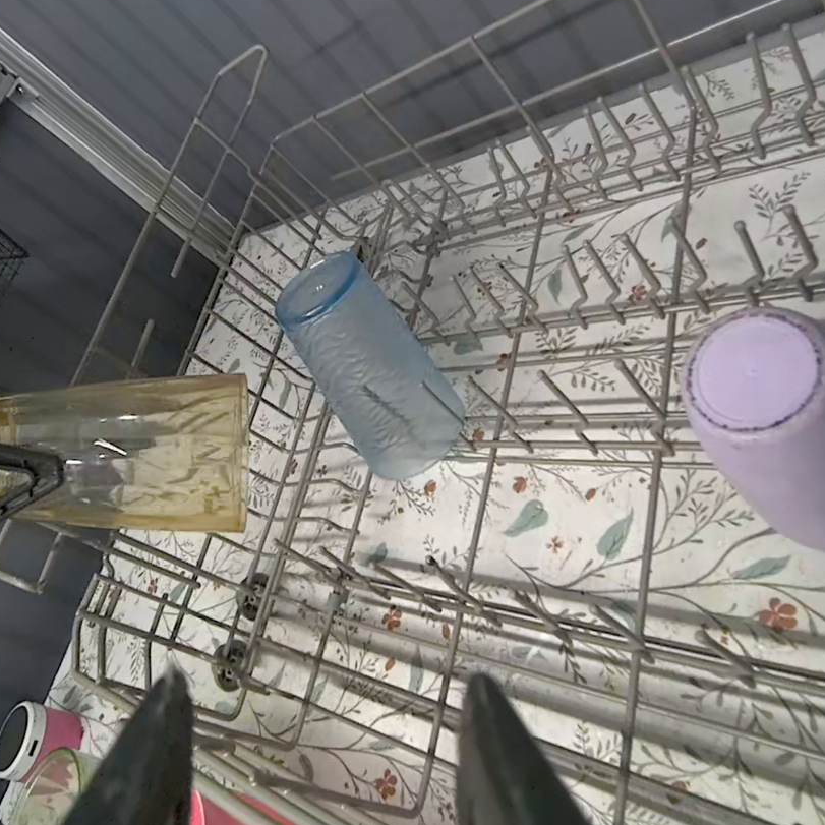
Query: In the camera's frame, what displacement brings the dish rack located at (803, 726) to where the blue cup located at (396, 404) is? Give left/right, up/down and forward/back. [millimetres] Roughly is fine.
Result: 170 millimeters left; 120 millimeters up; 146 millimeters forward
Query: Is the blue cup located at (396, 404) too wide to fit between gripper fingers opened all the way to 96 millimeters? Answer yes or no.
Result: no
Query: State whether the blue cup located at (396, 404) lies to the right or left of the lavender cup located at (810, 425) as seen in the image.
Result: left
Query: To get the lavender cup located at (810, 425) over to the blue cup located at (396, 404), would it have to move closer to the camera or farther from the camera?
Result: farther
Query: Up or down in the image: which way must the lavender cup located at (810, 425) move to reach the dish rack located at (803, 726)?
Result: down
